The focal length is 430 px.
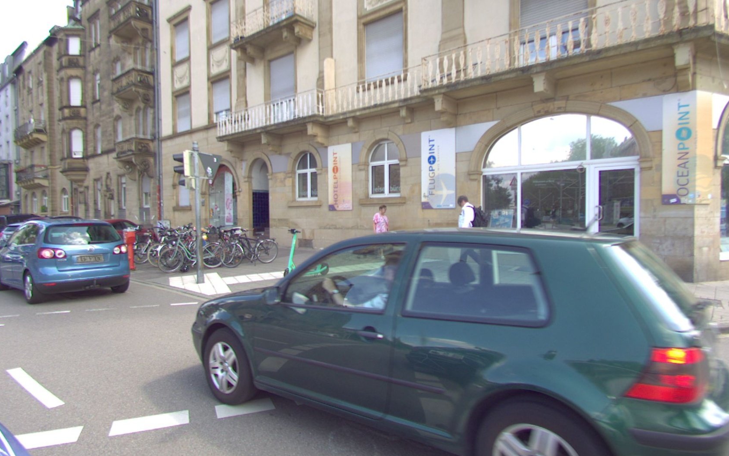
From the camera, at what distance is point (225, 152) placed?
59.0 feet

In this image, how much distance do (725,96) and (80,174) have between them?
3492 centimetres

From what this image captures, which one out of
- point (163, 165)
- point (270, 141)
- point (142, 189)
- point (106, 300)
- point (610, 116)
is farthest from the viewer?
point (142, 189)

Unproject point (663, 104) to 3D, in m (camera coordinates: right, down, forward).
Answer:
(6.12, -2.45, 9.12)

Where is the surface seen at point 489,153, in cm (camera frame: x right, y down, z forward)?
(338, -195, 1183)

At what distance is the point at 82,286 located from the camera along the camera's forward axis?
24.4ft

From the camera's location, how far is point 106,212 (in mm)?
28698

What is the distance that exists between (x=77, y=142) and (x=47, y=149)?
24.8ft

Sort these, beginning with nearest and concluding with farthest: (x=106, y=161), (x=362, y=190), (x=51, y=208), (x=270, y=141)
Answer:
(x=362, y=190) → (x=270, y=141) → (x=106, y=161) → (x=51, y=208)

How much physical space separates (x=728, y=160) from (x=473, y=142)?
210 inches

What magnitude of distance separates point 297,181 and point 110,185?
61.6ft

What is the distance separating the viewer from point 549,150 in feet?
35.4

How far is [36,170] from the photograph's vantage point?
123ft

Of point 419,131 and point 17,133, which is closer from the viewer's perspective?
point 419,131

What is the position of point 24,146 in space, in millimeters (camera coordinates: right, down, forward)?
(-30674, -7115, 37597)

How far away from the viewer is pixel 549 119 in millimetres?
10930

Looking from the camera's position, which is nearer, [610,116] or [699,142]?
[699,142]

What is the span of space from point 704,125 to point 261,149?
46.1 ft

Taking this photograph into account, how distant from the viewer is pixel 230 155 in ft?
61.9

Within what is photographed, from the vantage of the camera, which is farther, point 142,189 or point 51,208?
point 51,208

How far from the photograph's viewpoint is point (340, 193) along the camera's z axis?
1492 cm

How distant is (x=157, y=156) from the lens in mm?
23294

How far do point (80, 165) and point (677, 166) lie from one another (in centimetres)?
3430
